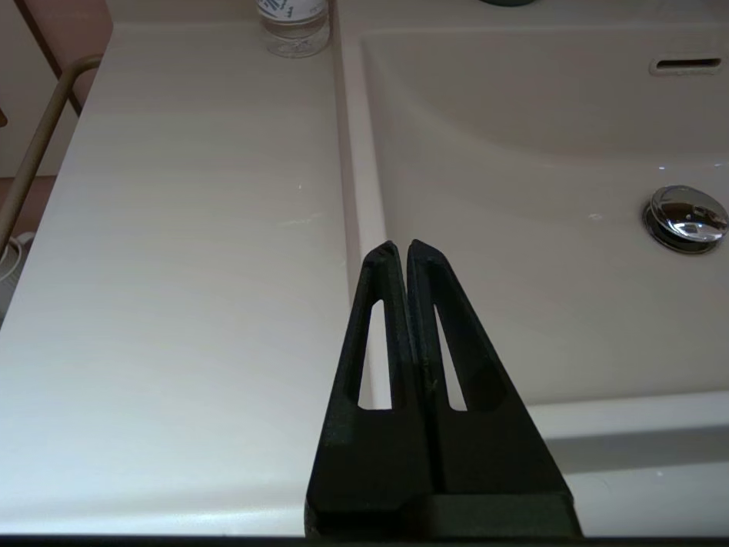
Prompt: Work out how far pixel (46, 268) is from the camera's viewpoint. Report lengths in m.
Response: 0.317

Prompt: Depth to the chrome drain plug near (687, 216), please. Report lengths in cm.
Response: 45.9

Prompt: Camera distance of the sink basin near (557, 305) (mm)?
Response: 406

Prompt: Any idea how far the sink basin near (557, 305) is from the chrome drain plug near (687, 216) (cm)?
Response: 17.0

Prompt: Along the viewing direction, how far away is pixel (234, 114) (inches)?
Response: 16.7

